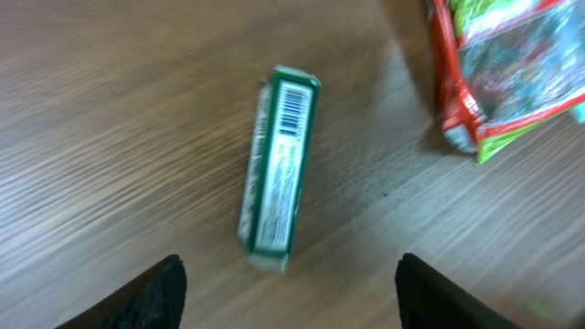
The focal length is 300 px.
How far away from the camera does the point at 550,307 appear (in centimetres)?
29.0

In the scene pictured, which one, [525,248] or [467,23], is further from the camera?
[525,248]

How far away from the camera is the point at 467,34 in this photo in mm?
207

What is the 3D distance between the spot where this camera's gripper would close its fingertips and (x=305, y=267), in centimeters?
10.6

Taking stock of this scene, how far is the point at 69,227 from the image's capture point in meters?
0.148

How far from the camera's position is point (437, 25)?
205 millimetres

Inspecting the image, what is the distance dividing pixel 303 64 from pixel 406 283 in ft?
0.464

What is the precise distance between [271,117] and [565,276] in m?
0.348

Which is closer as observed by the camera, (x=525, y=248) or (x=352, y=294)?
(x=352, y=294)

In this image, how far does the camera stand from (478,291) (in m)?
0.253

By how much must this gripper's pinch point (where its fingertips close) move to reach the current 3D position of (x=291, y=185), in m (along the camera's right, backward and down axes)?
(0.000, -0.058, -0.024)

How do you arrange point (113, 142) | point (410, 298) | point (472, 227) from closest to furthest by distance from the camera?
point (410, 298), point (113, 142), point (472, 227)

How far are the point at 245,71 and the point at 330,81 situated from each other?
0.056 metres

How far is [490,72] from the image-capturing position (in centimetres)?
21.2

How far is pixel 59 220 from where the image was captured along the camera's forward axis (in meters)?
0.146

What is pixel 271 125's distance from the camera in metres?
0.149

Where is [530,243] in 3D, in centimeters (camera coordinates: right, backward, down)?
(22.2, -27.3, 7.3)

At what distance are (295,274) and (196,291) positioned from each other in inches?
2.42

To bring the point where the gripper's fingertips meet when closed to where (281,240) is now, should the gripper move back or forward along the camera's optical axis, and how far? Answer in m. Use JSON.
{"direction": "forward", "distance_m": 0.059}

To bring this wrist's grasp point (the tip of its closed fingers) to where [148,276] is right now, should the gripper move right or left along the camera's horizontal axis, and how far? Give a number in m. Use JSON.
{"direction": "left", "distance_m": 0.036}

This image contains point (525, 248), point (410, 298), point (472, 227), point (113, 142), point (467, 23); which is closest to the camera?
point (410, 298)

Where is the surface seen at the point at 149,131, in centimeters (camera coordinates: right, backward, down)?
(-7.7, -15.8, -1.9)

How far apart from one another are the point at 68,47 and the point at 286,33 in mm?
115

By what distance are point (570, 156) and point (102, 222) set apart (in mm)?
395

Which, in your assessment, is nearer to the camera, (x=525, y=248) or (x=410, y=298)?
(x=410, y=298)

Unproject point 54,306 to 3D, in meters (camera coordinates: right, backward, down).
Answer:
(-0.120, -0.148, 0.071)

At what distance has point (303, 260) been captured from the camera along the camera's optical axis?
194 mm
